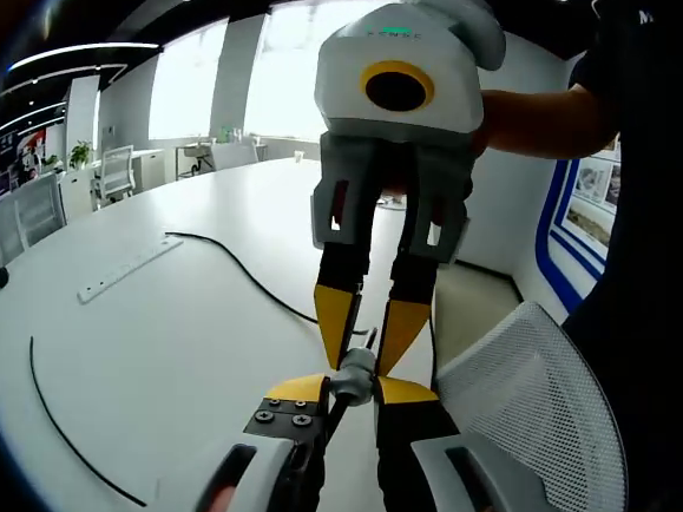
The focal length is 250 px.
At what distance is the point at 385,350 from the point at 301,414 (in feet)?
0.210

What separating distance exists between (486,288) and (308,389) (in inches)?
95.65

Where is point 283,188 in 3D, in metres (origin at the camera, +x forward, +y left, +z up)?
(1.042, 0.252, 0.296)

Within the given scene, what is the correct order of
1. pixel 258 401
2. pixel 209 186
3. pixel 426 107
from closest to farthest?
pixel 426 107 → pixel 258 401 → pixel 209 186

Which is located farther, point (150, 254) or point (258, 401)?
point (150, 254)

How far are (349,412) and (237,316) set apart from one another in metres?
0.211

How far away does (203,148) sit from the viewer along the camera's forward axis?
2536 mm

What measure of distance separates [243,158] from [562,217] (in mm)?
2398

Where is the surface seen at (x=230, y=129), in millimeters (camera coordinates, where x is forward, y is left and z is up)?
(2607, 1384, 1584)

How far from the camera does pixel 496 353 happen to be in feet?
0.749

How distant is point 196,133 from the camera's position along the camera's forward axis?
2.847 metres

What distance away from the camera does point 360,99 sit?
0.090 meters

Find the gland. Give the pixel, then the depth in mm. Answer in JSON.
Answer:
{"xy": [353, 378], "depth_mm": 114}

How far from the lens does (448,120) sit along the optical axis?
0.089 meters

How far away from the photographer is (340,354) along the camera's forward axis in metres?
0.131

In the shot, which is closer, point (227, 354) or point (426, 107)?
point (426, 107)

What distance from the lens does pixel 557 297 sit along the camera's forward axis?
1.287 metres

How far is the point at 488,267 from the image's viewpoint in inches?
87.84
